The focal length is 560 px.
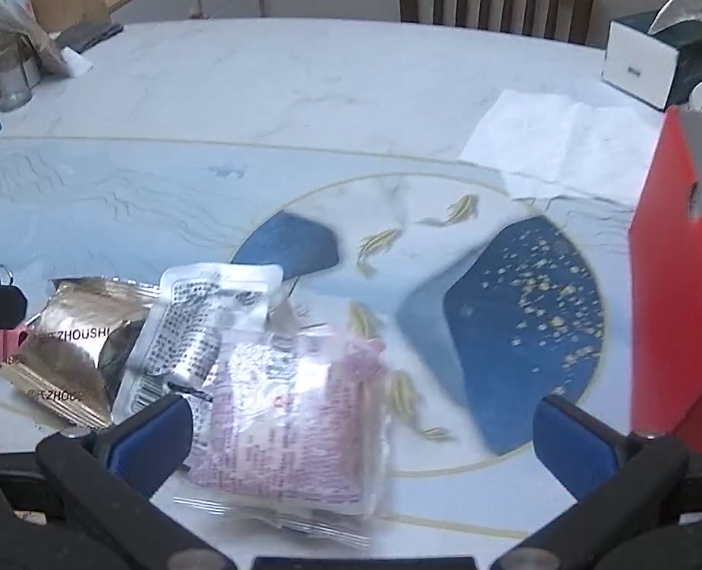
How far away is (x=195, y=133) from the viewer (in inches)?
19.71

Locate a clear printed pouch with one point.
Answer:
[203,327]

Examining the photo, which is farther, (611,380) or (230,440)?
(611,380)

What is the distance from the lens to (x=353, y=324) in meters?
0.336

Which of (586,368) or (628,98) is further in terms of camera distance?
(628,98)

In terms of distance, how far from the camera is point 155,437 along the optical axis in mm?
108

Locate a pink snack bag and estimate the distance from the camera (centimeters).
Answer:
(285, 418), 22.2 centimeters

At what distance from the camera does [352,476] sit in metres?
0.225

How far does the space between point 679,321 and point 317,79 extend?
1.464 feet

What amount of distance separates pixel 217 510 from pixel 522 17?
1230 mm

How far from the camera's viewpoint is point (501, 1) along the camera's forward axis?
3.758 ft

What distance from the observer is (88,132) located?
52.4 centimetres

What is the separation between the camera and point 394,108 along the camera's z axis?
0.508 m

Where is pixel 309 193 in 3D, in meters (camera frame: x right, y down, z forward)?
(-0.031, -0.069, 0.425)

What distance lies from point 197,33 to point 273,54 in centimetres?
15.9

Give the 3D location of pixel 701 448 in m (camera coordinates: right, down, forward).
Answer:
(0.149, 0.071, 0.200)

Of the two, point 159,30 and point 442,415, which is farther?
point 159,30

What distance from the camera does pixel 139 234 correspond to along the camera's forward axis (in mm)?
405

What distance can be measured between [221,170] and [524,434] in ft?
1.038
